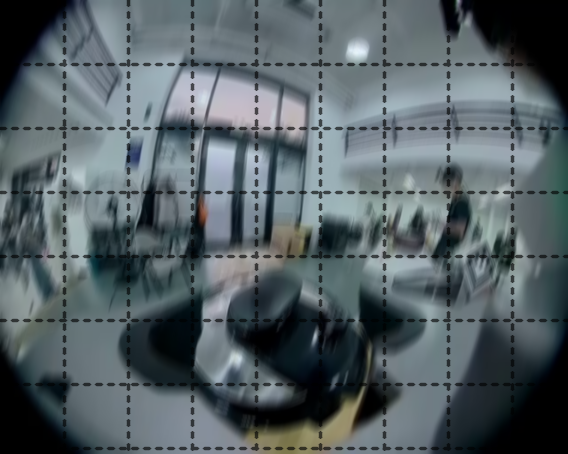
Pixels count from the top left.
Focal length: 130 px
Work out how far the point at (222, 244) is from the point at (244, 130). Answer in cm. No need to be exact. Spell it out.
Two hundred sixty-one centimetres.
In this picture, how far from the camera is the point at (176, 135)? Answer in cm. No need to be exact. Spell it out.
One hundred ninety-four centimetres.
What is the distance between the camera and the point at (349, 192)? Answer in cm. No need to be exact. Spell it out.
Four hundred thirty-three centimetres.
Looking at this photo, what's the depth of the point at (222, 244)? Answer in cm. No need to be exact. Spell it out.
Two hundred eighty-eight centimetres.
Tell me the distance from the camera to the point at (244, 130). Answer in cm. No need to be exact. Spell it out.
Two hundred fifty-four centimetres.
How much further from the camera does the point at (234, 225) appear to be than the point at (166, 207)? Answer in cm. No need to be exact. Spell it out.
One hundred fourteen centimetres.
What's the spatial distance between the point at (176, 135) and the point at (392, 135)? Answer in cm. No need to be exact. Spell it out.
Four hundred ninety-five centimetres.
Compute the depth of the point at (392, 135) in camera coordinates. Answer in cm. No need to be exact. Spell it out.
Two hundred forty-two centimetres.
